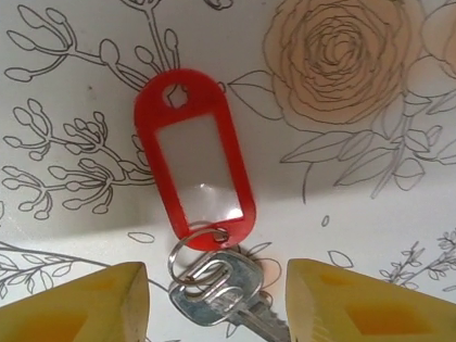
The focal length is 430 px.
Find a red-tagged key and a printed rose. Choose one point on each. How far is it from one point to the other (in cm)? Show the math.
Red-tagged key: at (155, 115), depth ≈ 9.8 cm
Printed rose: at (343, 42), depth ≈ 10.1 cm
Difference across the image ≈ 4.8 cm
Depth difference = 10.1 - 9.8 = 0.3 cm
Total distance = √(difference across the image² + depth difference²) = √(4.8² + 0.3²) = 4.8 cm
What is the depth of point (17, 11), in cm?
8.7
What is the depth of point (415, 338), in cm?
6.0
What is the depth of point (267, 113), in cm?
10.4
